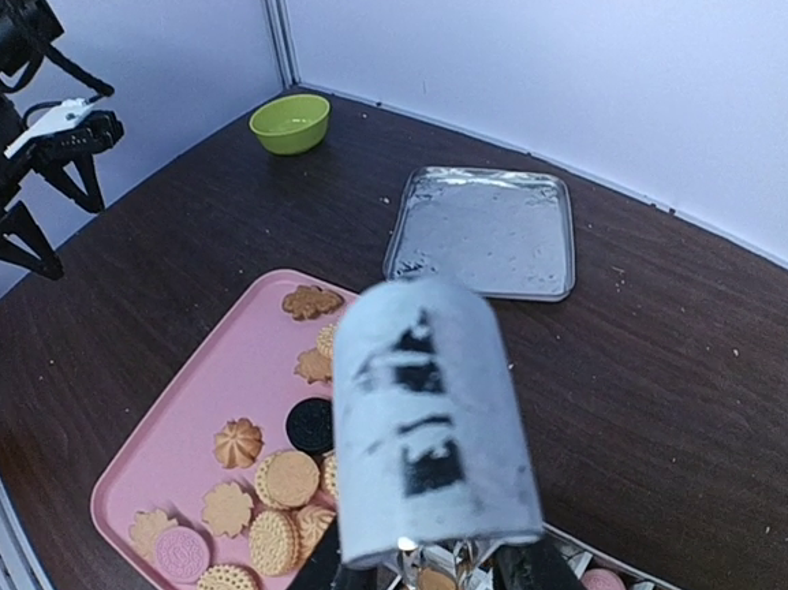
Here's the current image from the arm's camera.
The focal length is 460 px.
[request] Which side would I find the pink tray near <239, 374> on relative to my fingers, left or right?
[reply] left
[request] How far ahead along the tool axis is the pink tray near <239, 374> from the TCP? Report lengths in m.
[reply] 0.246 metres
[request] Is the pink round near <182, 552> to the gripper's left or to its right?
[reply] left
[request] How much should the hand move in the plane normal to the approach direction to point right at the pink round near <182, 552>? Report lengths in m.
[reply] 0.179 metres left, then 0.205 metres down
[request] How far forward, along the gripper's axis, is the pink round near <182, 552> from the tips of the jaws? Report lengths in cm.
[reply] 9.2 centimetres
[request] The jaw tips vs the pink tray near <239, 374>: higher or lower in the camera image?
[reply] lower
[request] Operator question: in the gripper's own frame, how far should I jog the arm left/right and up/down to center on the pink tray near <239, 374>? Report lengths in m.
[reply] 0.168 metres left, then 0.150 metres down
